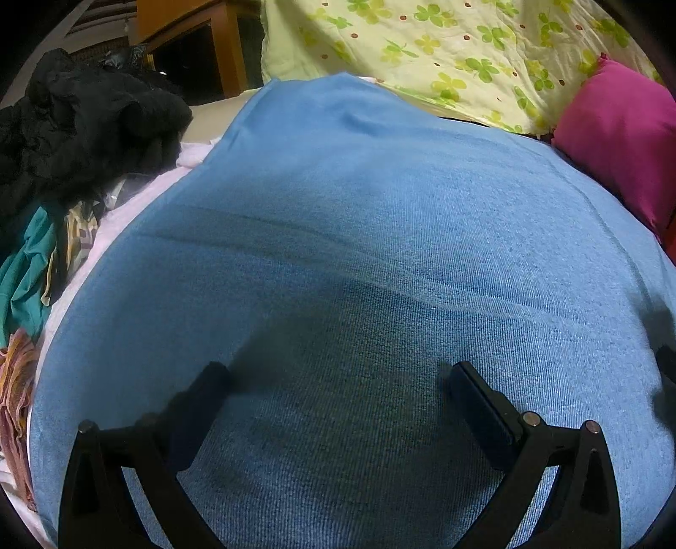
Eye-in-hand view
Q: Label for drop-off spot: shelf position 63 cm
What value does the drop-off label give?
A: 63 cm
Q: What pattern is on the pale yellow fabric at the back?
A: It has a print of green and yellow flowers or leaves with small red dots.
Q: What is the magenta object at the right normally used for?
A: It looks like a pillow or cushion, which is used for resting on.
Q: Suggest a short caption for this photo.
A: Gripper above a blue cloth
Q: How far away from the viewer does the blue cloth at <360, 237> sit? Give it in millimetres. No need to be exact. Reply in plain English.
A: From where the picture was taken, the blue cloth at <360, 237> is about 169 millimeters away.
Q: Judging from the image, how far is the surface at <185, 325> from the blue cloth at <360, 237>? Give it in millimetres. No need to be exact. Reply in plain English.
A: Measured point to point, the surface at <185, 325> and the blue cloth at <360, 237> are 123 millimeters apart.
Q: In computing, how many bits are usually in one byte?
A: Eight bits
Q: So how far away from us is the surface at <267, 470> in this picture? Give it in millimetres. No need to be exact. Reply in plain English.
A: Along the camera's viewing axis, the surface at <267, 470> is 83 millimeters out.
